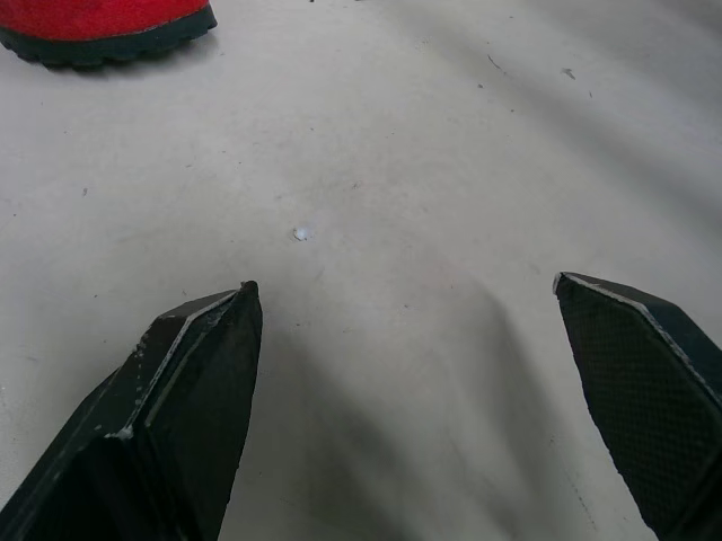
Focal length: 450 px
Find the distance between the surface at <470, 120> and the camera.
6.7 inches or so.
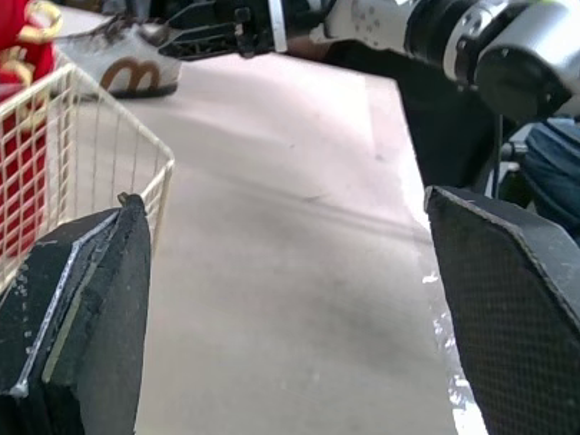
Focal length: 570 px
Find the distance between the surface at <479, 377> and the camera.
3.5 inches or so.
